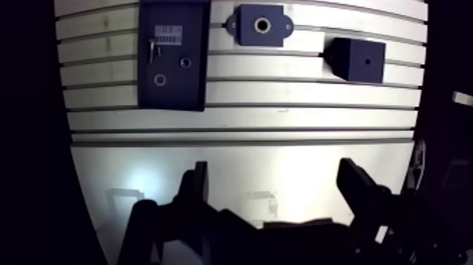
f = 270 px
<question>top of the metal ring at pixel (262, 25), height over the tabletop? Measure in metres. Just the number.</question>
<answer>0.029</answer>
